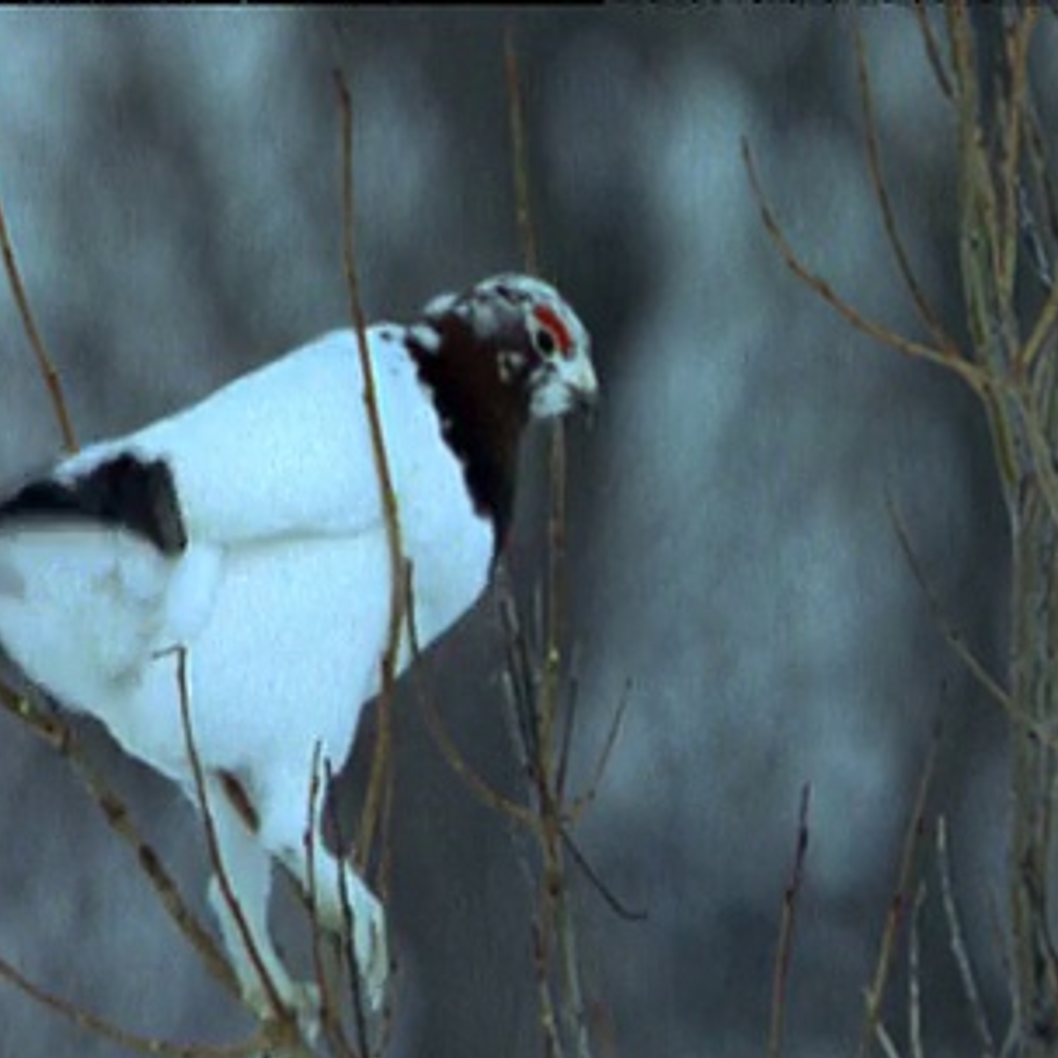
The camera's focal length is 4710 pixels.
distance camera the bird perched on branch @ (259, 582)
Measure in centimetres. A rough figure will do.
Approximately 197 cm.
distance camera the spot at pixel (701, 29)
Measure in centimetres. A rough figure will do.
Approximately 241 cm.
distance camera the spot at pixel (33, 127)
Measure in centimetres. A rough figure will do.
Approximately 251 cm.
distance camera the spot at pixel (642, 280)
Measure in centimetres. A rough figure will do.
Approximately 254 cm.
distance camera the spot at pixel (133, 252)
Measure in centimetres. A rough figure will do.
Approximately 256 cm.
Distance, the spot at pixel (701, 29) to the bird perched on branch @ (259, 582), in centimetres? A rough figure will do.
Straight line: 57 cm.
